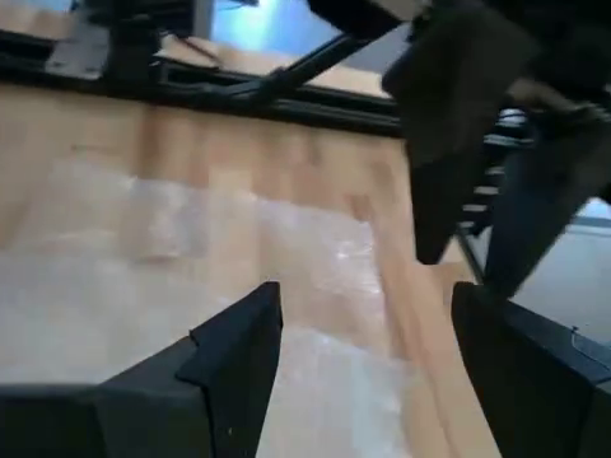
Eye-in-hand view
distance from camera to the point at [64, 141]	43 cm
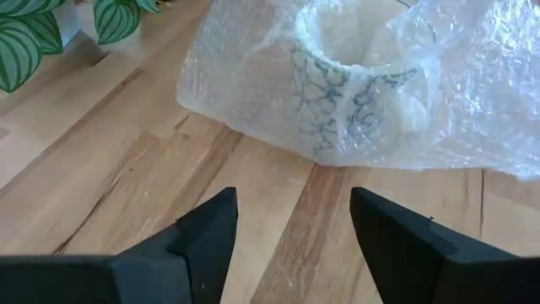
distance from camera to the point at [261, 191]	22 cm
